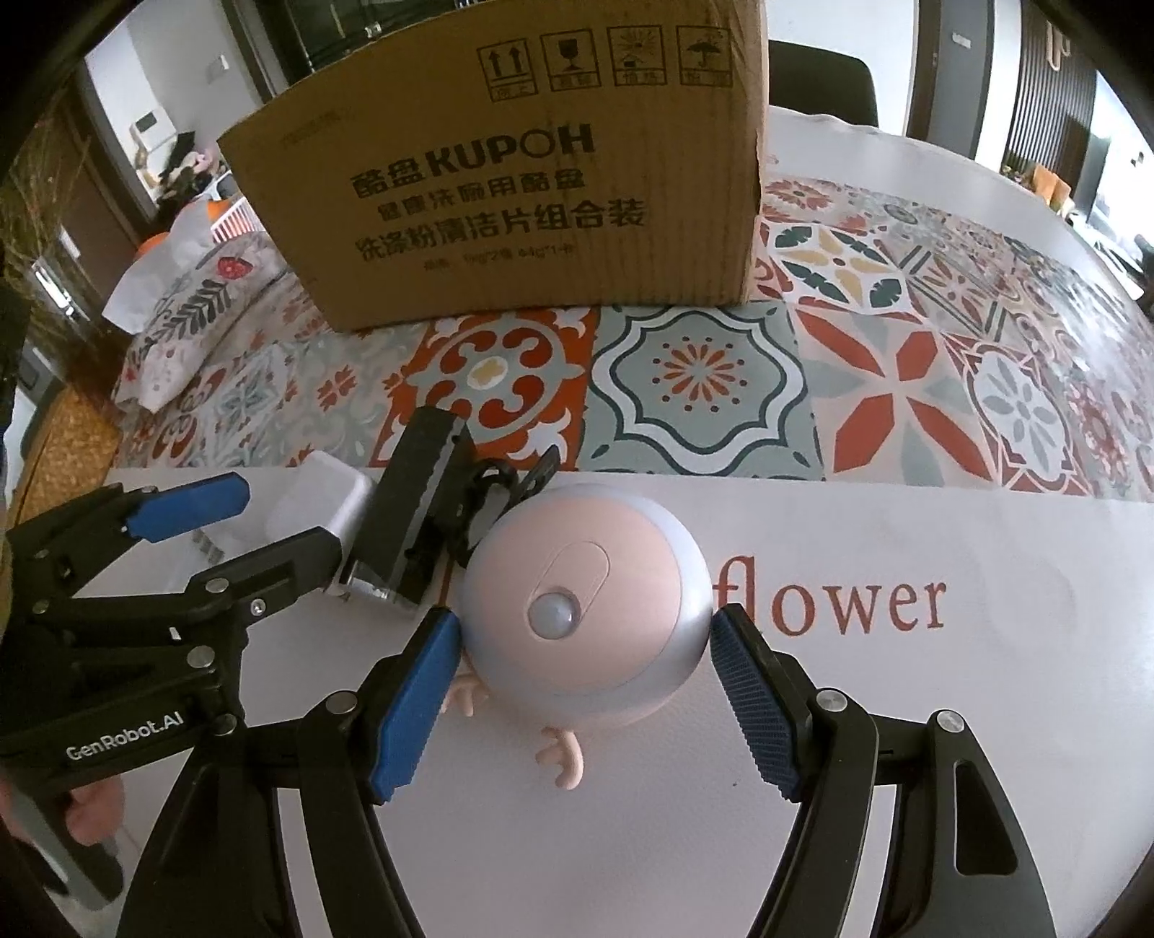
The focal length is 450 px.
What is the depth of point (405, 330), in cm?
21.7
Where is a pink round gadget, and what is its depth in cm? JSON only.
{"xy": [586, 594], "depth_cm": 10.5}
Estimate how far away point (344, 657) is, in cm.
13.9
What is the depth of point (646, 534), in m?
0.11
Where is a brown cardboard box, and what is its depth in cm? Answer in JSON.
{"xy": [503, 154], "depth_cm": 12.5}
